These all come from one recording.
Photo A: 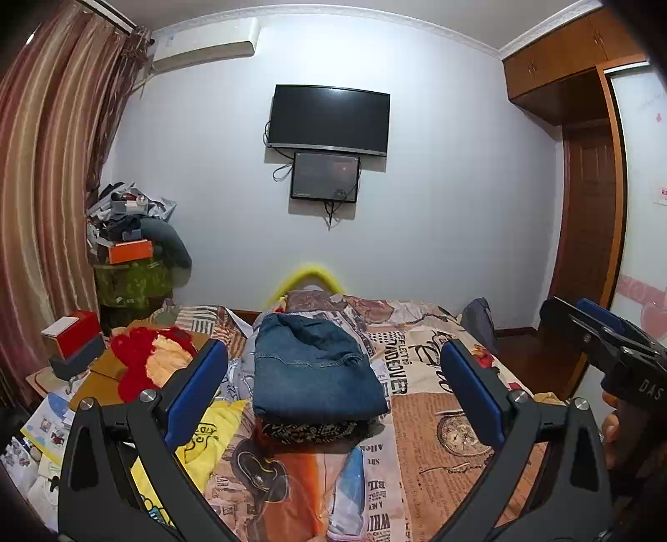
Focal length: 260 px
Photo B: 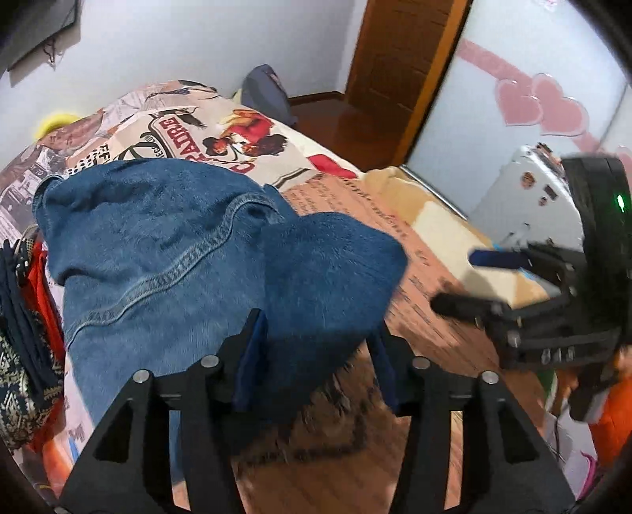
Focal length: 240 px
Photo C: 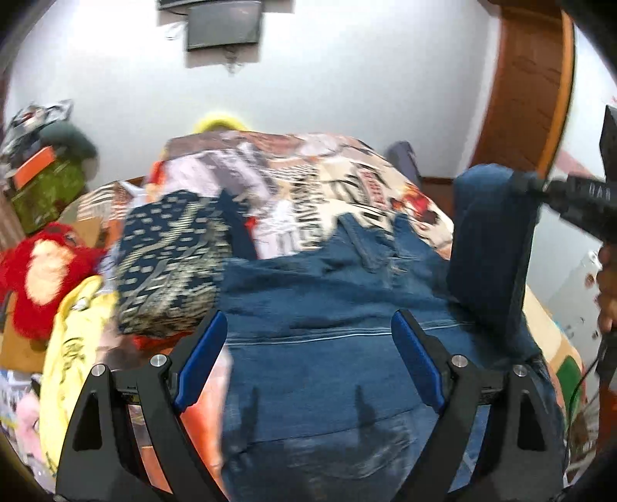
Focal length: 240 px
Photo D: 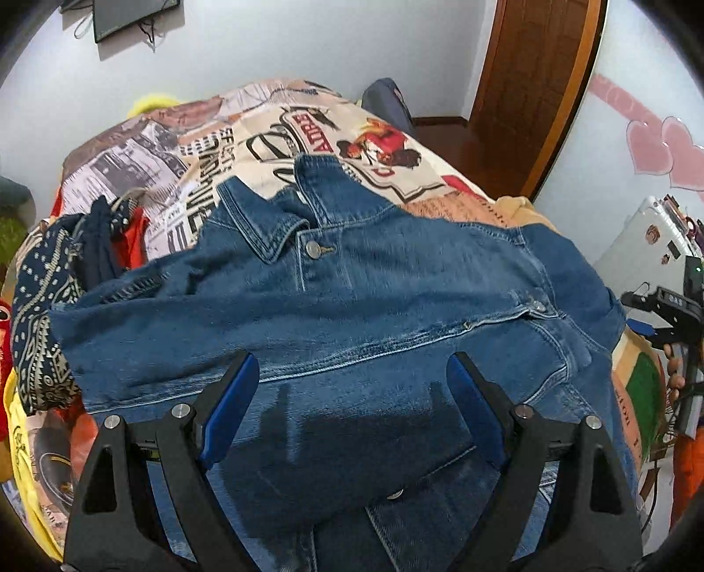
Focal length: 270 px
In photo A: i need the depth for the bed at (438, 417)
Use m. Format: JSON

{"answer_m": 0.44}

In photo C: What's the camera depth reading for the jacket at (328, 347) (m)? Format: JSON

{"answer_m": 0.23}

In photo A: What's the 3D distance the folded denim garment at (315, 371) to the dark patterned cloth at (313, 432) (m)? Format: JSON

{"answer_m": 0.12}

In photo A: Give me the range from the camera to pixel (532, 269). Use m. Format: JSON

{"answer_m": 1.75}

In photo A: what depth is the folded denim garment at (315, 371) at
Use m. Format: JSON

{"answer_m": 0.45}

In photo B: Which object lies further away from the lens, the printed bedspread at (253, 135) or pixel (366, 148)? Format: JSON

{"answer": "pixel (366, 148)"}

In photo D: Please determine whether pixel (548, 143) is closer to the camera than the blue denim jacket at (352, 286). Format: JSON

{"answer": false}

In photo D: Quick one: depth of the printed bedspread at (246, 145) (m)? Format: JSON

{"answer_m": 0.38}

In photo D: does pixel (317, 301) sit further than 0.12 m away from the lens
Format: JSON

{"answer": true}

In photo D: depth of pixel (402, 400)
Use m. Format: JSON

{"answer_m": 0.16}

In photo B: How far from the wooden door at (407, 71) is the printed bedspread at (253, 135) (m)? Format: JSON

{"answer_m": 1.59}

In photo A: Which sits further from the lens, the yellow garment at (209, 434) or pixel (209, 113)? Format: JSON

{"answer": "pixel (209, 113)"}

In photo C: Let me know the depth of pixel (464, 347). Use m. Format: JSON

{"answer_m": 0.24}

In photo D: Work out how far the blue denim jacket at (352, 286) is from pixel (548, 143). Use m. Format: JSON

{"answer_m": 1.13}

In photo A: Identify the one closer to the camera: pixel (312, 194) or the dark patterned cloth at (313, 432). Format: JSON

{"answer": "dark patterned cloth at (313, 432)"}

